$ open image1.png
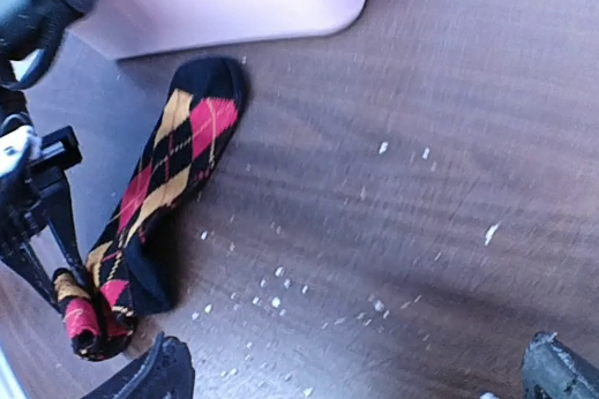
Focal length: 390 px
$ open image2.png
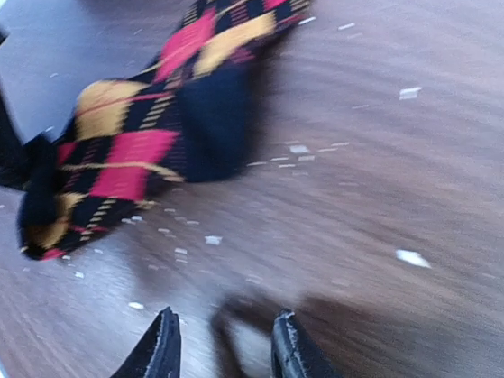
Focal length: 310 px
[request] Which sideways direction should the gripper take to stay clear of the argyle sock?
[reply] right
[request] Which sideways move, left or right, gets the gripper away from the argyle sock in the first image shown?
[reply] right
